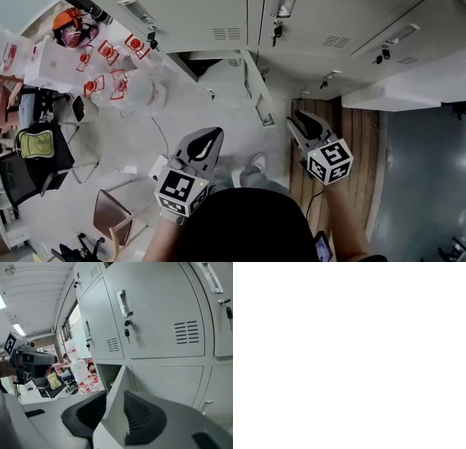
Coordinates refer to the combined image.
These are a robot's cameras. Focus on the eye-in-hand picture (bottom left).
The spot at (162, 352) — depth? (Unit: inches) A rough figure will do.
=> 9 in.
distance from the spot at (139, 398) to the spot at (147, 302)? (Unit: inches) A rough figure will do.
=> 10 in.
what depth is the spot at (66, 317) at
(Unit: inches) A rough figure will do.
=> 104 in.
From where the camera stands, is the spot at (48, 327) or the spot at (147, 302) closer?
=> The spot at (147, 302).
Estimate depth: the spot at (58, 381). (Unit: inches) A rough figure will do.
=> 51 in.
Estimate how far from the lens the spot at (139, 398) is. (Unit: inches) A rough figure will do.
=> 3 in.
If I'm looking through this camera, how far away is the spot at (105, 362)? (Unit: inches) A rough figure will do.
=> 17 in.
